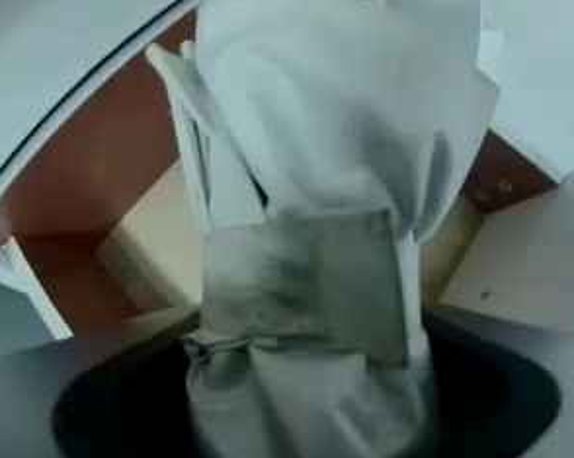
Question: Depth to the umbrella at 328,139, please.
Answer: 74 mm

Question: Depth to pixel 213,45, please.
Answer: 75 mm

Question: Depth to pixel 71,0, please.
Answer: 112 mm

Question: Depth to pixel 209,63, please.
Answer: 76 mm

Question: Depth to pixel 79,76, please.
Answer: 143 mm

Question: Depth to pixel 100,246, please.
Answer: 286 mm

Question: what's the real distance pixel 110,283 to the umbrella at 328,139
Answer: 276 mm

